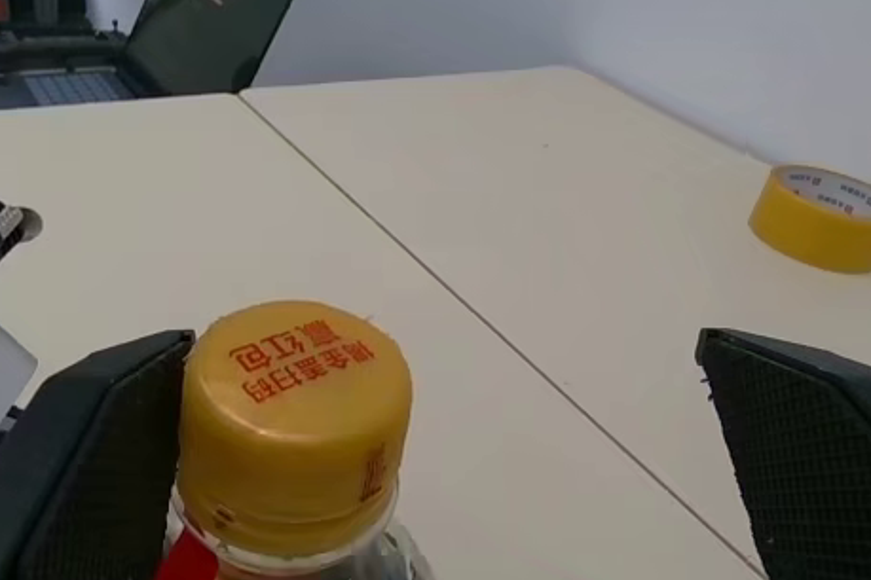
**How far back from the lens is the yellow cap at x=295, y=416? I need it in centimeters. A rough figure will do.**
Around 8 cm.

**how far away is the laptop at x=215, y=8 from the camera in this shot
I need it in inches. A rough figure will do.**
About 36 in from the camera.

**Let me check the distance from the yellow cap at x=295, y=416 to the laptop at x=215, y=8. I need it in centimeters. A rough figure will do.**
It's about 92 cm.

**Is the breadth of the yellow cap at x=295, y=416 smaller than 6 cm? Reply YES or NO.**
YES

